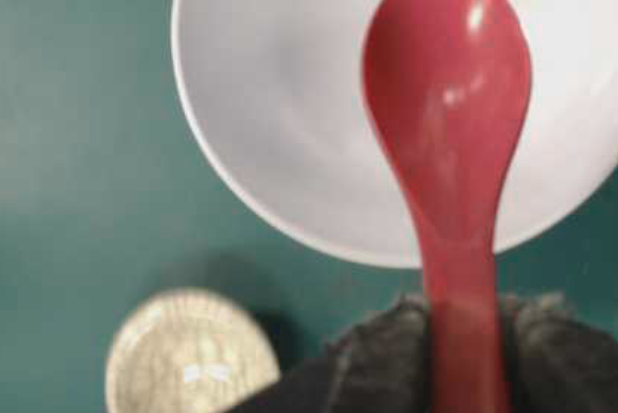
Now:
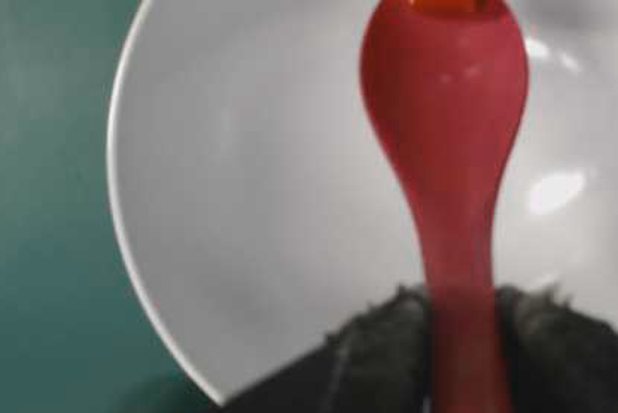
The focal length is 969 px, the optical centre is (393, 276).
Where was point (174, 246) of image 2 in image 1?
[216, 88]
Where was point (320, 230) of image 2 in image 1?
[329, 108]
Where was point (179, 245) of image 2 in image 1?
[220, 88]
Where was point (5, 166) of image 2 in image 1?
[73, 79]
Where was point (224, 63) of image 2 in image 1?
out of view
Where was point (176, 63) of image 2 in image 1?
out of view
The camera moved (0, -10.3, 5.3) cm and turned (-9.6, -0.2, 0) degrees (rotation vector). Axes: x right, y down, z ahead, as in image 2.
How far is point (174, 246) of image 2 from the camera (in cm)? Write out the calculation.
Match in image 1: (216, 88)
Lens distortion: small
Corrected for the turn = (216, 88) rotated by (9.6, 0.2, 0) degrees = (211, -88)
Disparity in y = -88 - 246 = -334 px
Pixels from centre = -88 - 276 = -364 px
Depth = (focal length * move down - pixels from centre * move ahead) / disparity = (969 * (-10.3) - (-364) * 5.3) / (-334) = (-9980.7 - (-1929.2)) / (-334) = -8051.5 / (-334) = 24.1 cm
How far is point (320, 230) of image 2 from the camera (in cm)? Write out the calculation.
Match in image 1: (329, 108)
Lens distortion: small
Corrected for the turn = (329, 108) rotated by (9.6, 0.2, 0) degrees = (330, -66)
Disparity in y = -66 - 230 = -296 px
Pixels from centre = -66 - 276 = -342 px
Depth = (focal length * move down - pixels from centre * move ahead) / disparity = (969 * (-10.3) - (-342) * 5.3) / (-296) = (-9980.7 - (-1812.6)) / (-296) = -8168.1 / (-296) = 27.6 cm
